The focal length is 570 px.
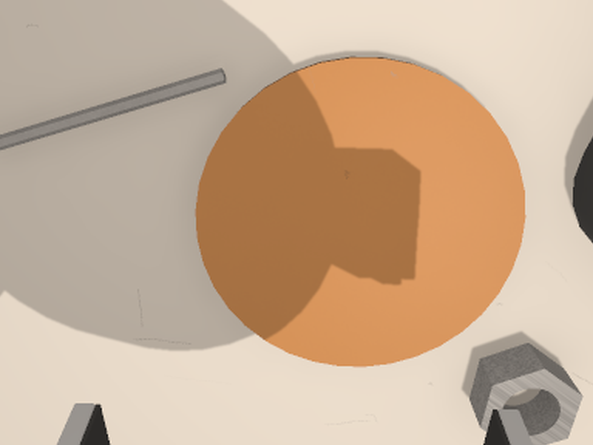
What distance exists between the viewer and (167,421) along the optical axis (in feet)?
0.61

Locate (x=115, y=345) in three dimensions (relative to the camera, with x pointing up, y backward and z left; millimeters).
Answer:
(-38, -175, 56)

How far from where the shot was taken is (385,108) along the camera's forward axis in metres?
0.14

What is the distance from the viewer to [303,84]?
0.14 meters

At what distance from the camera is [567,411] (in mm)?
161

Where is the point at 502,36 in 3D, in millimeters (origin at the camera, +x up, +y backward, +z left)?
(46, -140, -51)

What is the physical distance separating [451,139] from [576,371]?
0.278ft

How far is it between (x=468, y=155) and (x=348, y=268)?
0.144ft

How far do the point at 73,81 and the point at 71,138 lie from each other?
1.5 centimetres

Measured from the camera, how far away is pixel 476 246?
155 millimetres

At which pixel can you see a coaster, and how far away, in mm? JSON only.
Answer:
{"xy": [360, 212], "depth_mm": 153}

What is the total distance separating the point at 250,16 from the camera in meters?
0.14

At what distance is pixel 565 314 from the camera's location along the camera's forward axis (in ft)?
0.54

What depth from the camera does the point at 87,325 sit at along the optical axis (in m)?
0.17

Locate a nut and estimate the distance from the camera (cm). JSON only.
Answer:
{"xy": [521, 374], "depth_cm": 15.8}
